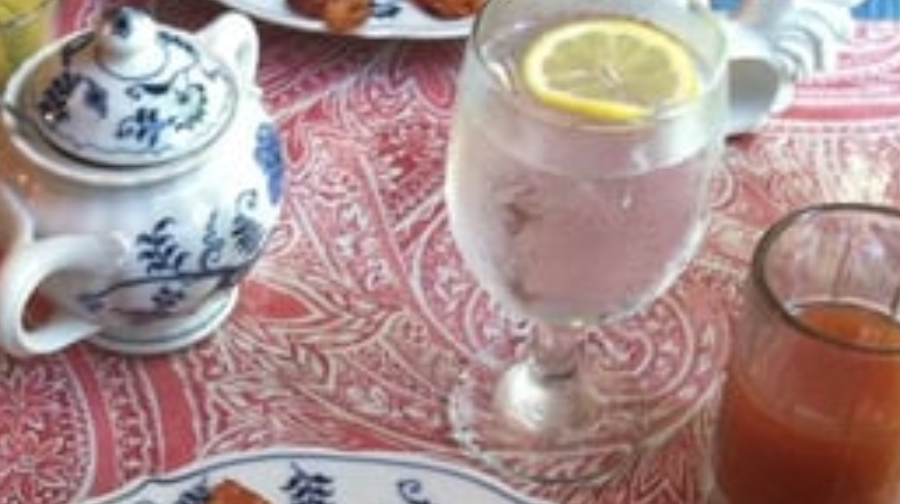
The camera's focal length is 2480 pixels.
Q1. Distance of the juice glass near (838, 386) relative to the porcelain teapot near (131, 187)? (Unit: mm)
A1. They're about 202 mm apart.

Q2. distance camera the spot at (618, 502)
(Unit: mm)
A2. Roughly 713 mm from the viewpoint.

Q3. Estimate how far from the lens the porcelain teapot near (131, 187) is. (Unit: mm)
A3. Looks like 692 mm.

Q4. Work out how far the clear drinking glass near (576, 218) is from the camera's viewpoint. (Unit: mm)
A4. About 666 mm.

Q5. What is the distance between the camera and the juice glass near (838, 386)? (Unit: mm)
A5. Maybe 651 mm.

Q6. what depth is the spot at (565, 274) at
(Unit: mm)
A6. Roughly 684 mm.

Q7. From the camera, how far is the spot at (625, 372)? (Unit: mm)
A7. Around 750 mm.

